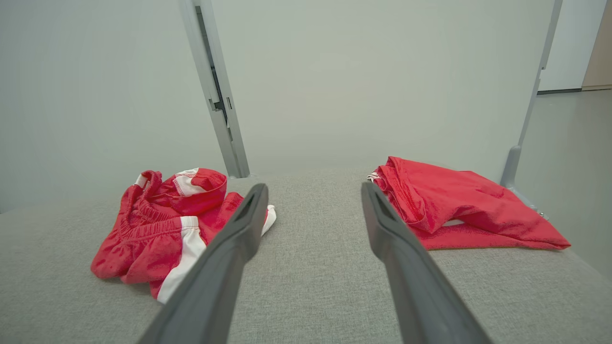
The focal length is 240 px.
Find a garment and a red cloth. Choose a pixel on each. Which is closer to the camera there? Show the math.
Garment: pixel (175, 238), depth ≈ 25.2 cm
Red cloth: pixel (436, 195), depth ≈ 31.8 cm
Compare the depths: 25.2 < 31.8
Answer: garment
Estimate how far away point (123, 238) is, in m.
0.280
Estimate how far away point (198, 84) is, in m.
0.691
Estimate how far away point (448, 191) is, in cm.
33.3
